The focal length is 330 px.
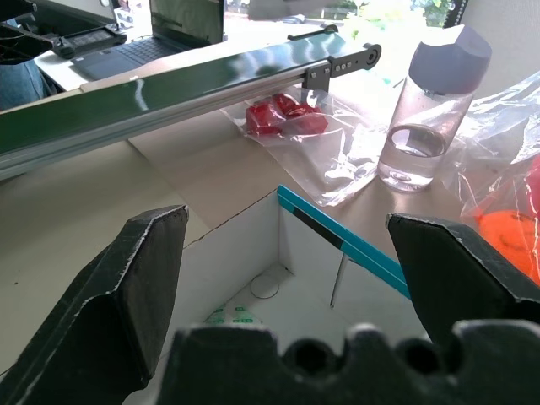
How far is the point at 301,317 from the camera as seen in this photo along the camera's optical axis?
9.80 inches

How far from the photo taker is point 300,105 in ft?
1.378

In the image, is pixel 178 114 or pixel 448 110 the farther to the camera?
pixel 178 114

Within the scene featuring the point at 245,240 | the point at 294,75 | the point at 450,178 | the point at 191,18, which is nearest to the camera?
the point at 245,240

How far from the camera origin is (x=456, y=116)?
29.4 centimetres

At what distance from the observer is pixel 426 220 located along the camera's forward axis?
81mm

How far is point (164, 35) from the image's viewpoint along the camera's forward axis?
2.807 feet

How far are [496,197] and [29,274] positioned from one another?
15.77 inches

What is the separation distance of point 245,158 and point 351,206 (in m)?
0.140

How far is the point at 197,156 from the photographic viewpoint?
1.328 ft

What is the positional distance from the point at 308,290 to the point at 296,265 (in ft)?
0.073

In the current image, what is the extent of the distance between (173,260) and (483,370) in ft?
0.227

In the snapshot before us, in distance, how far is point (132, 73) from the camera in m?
0.570

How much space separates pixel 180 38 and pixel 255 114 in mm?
532

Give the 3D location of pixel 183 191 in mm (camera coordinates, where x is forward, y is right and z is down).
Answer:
(360, -89, -11)

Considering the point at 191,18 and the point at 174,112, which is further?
the point at 191,18

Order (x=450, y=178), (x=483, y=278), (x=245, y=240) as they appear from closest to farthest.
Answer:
(x=483, y=278)
(x=245, y=240)
(x=450, y=178)

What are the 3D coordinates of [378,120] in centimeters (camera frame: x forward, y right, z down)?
(44.8, 15.1, -11.0)

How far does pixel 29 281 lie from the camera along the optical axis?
278mm

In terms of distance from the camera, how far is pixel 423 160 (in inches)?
12.72

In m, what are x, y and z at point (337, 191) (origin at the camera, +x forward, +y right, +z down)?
(0.353, 0.075, -0.011)

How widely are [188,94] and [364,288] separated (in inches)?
11.32
